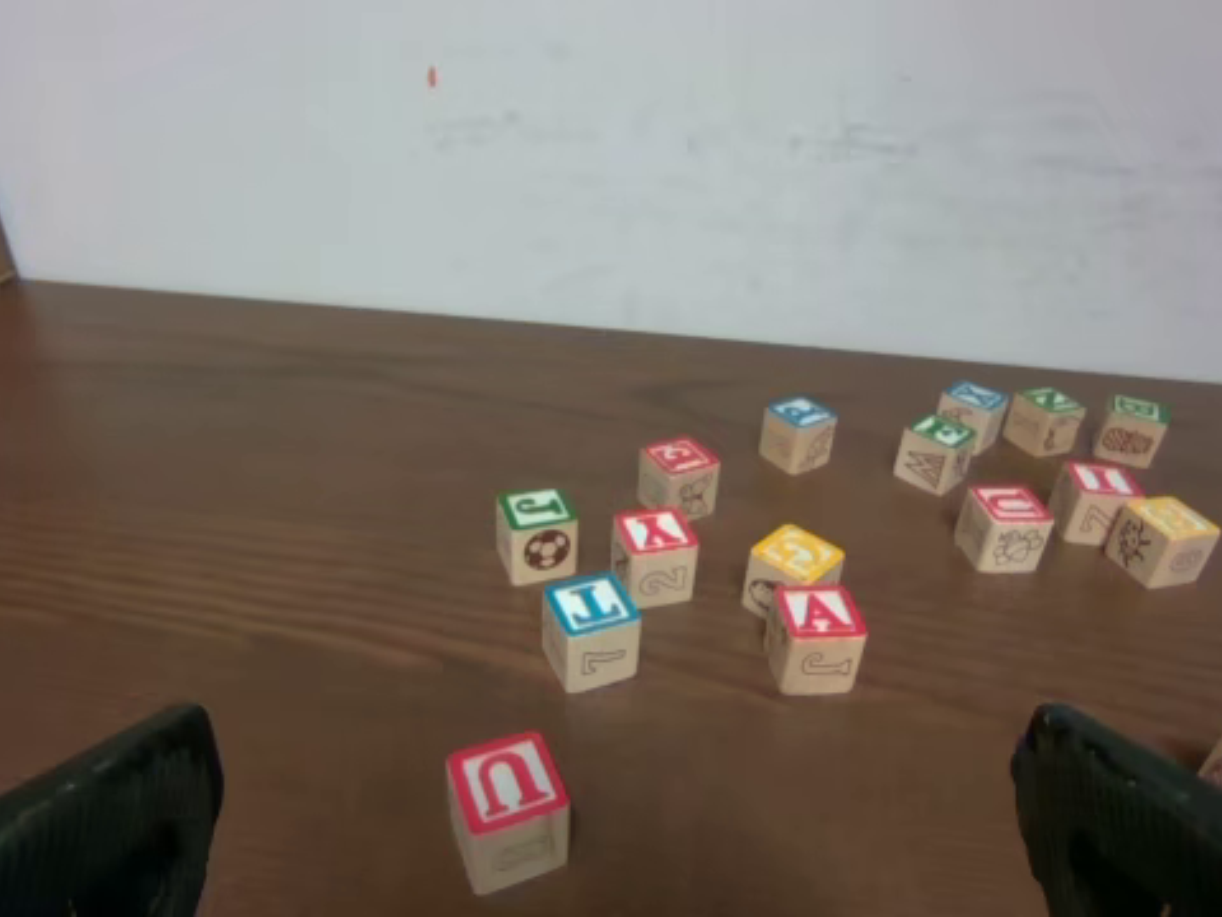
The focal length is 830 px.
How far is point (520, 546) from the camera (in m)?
0.36
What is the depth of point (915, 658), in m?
0.34
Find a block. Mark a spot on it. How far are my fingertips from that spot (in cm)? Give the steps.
Where the fingertips would meet: at (603, 751), depth ≈ 9.5 cm
Block: at (507, 790), depth ≈ 24.5 cm
Forward = object depth − fingertip depth = 24.5 − 9.5 = 15.0 cm
Right of the fingertips ≈ -3.0 cm
Down from the fingertips ≈ 6.5 cm
Straight-line distance = √(forward² + right² + down²) = √(15.0² + (-3.0)² + 6.5²) = 16.6 cm
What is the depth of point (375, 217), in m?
0.60
